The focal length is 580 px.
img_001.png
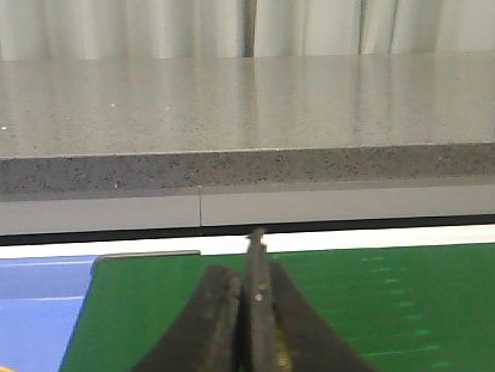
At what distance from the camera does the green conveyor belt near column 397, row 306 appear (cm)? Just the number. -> 37.4
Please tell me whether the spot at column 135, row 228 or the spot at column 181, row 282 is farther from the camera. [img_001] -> spot at column 135, row 228
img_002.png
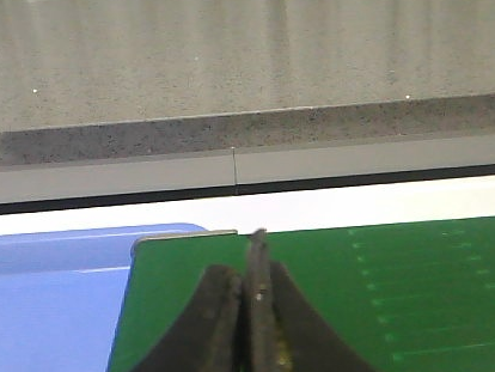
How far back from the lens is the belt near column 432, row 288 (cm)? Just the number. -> 37.4
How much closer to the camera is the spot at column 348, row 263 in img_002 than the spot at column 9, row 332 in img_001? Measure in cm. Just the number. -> 6.4
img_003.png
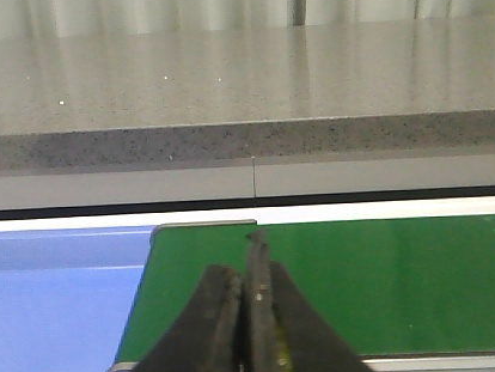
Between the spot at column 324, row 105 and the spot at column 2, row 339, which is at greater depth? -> spot at column 324, row 105
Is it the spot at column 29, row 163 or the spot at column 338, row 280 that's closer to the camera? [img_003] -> spot at column 338, row 280
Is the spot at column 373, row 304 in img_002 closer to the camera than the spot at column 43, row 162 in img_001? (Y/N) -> Y
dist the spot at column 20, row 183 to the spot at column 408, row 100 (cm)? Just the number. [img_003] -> 41.7
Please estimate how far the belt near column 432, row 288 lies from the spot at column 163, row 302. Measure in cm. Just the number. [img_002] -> 17.1
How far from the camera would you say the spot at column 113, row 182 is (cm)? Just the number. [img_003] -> 61.7
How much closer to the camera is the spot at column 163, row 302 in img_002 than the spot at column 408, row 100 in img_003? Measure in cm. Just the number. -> 24.2
